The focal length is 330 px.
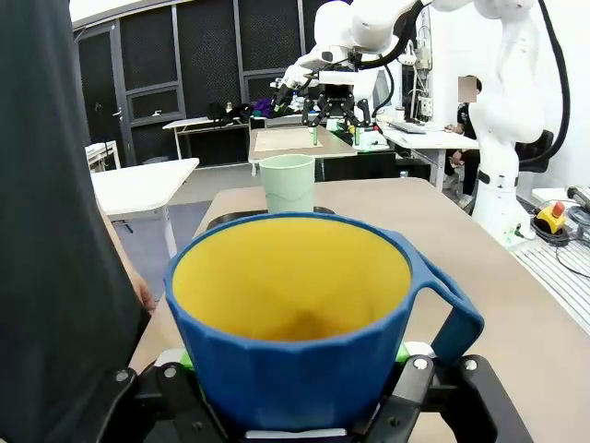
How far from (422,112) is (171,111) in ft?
12.072

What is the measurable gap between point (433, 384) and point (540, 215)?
1.044m

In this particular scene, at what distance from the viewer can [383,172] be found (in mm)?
1867

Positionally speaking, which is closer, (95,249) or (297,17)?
(95,249)

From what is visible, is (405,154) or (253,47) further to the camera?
(253,47)

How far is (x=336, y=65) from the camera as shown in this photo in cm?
62.0

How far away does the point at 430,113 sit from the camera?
439.3 cm

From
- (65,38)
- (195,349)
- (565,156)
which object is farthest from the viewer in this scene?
(565,156)

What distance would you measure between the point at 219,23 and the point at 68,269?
4.768 metres

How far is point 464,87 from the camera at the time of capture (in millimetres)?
2895

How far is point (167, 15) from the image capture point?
151.35 inches

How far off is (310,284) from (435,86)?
16.209ft

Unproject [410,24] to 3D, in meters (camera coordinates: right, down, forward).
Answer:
(0.241, -0.420, 0.574)

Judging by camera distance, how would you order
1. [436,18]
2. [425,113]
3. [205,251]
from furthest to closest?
[425,113] > [436,18] > [205,251]

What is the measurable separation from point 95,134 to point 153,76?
49.46 inches

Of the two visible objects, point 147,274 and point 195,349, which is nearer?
point 195,349

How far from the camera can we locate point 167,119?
4.392 meters

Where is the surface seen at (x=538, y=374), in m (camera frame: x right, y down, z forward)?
(0.271, 0.163, 0.273)

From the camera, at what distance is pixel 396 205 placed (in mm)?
742

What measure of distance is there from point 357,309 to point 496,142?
0.826m

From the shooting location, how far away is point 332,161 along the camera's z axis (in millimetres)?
1880

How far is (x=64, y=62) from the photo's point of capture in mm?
277

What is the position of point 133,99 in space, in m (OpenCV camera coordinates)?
(-2.359, -1.869, 4.244)
